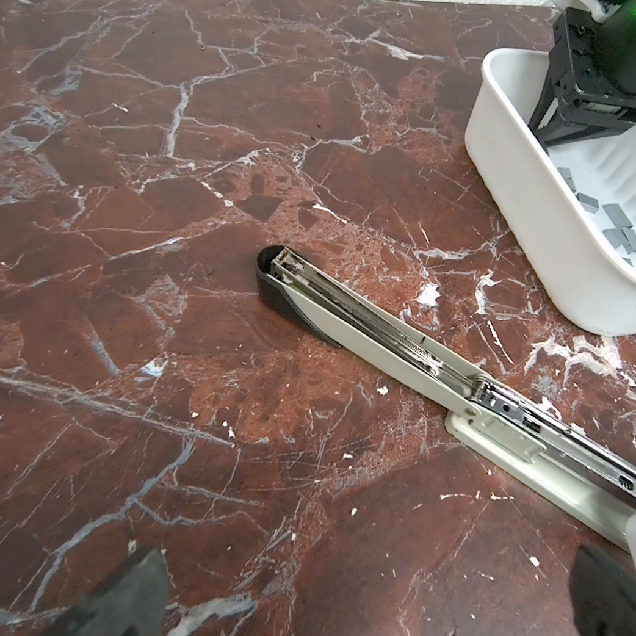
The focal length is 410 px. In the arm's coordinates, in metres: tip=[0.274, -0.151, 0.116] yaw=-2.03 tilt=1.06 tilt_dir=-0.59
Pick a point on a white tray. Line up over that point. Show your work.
White tray: pixel (544, 243)
Spot straight below the gripper: (309, 598)
Offset right in the picture ≈ 0.150 m
Offset up in the picture ≈ 0.201 m
Picture right, in the arm's axes = (cos(yaw), sin(yaw)) = (cos(-2.03), sin(-2.03)) = (-0.443, -0.896)
Picture up, in the arm's axes = (-sin(yaw), cos(yaw)) = (0.896, -0.443)
Move = offset right * picture right + offset up * picture up = 0.150 * (-0.443, -0.896) + 0.201 * (0.896, -0.443) = (0.114, -0.223) m
Target = tip + move = (0.274, -0.151) + (0.114, -0.223) = (0.388, -0.374) m
Distance to move = sqrt(0.114^2 + (-0.223)^2) = 0.250 m
Already lined up (within 0.02 m)? 0.250 >= 0.02, so no
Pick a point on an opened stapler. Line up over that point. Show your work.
Opened stapler: pixel (386, 336)
Spot straight below the gripper: (309, 598)
Offset right in the picture ≈ 0.032 m
Offset up in the picture ≈ 0.115 m
Picture right, in the arm's axes = (cos(yaw), sin(yaw)) = (cos(-2.03), sin(-2.03)) = (-0.443, -0.896)
Picture up, in the arm's axes = (-sin(yaw), cos(yaw)) = (0.896, -0.443)
Move = offset right * picture right + offset up * picture up = 0.032 * (-0.443, -0.896) + 0.115 * (0.896, -0.443) = (0.089, -0.080) m
Target = tip + move = (0.274, -0.151) + (0.089, -0.080) = (0.363, -0.231) m
Distance to move = sqrt(0.089^2 + (-0.080)^2) = 0.120 m
Already lined up (within 0.02 m)? 0.120 >= 0.02, so no
